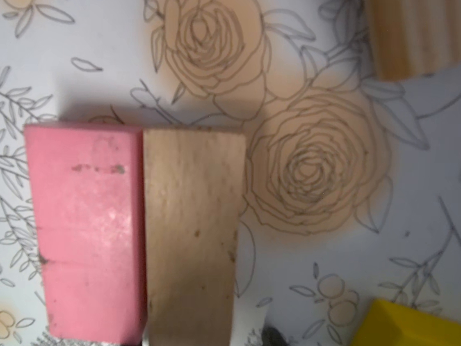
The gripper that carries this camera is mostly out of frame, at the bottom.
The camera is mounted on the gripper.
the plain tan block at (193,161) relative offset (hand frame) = Left by 0.2 cm, up by 6.4 cm and back by 0.1 cm
